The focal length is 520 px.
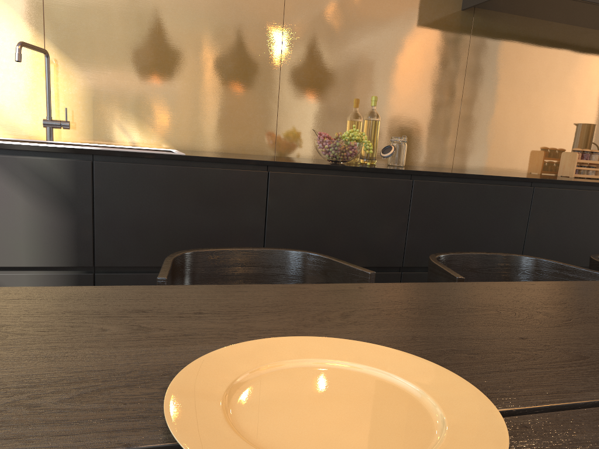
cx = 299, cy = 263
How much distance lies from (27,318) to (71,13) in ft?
6.58

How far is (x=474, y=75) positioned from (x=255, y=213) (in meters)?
1.71

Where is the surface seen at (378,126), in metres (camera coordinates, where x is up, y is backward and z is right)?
(0.71, -2.67, 0.41)

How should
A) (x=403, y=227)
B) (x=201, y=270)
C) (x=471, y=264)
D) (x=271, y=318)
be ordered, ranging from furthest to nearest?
(x=403, y=227)
(x=471, y=264)
(x=201, y=270)
(x=271, y=318)

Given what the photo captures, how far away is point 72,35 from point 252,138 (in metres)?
0.92

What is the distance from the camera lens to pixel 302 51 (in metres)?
2.61

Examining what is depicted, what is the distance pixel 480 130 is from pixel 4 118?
2.47 metres

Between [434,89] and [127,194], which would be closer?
[127,194]

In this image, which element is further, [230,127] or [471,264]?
[230,127]

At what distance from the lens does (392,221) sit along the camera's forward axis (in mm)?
2196

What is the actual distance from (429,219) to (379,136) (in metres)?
0.79

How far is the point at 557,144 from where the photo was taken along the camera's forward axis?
3.20 meters

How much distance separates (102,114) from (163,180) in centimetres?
78

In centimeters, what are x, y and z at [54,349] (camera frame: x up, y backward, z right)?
(-11, -66, -31)

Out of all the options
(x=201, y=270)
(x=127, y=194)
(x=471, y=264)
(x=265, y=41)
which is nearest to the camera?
(x=201, y=270)

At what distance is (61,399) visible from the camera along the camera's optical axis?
21.4 inches

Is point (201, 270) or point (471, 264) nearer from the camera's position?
point (201, 270)

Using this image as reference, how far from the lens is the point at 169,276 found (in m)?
1.12

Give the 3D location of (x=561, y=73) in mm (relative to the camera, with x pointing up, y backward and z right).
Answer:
(1136, -3092, 1568)

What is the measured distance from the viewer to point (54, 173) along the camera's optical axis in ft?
5.79

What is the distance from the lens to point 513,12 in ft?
9.40

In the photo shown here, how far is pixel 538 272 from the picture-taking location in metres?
1.61

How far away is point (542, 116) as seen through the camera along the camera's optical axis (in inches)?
123
